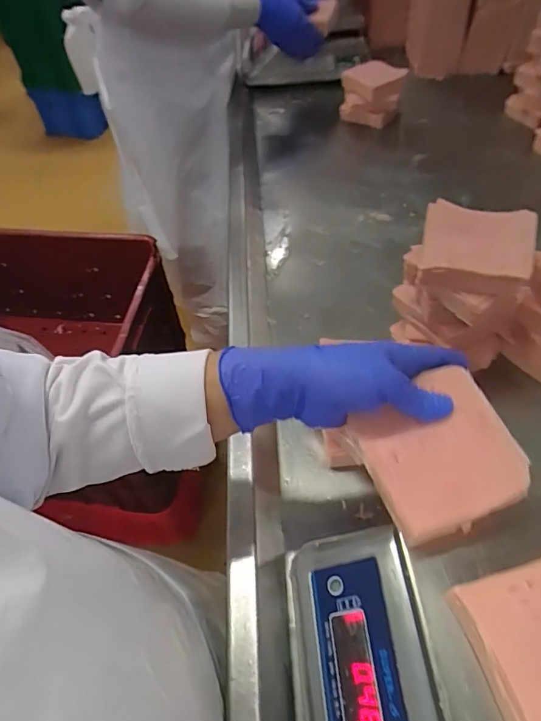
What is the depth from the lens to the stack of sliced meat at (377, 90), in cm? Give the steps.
Opposite edges: (341, 77), (406, 77)
Actual span parallel to the image plane ≈ 12.8 cm
Span in the image = 406 − 341 = 65 px
Focal length ≈ 460 px
Depth = focal length × actual span ÷ span in the image = 460 × 12.8 ÷ 65 = 90.6 cm
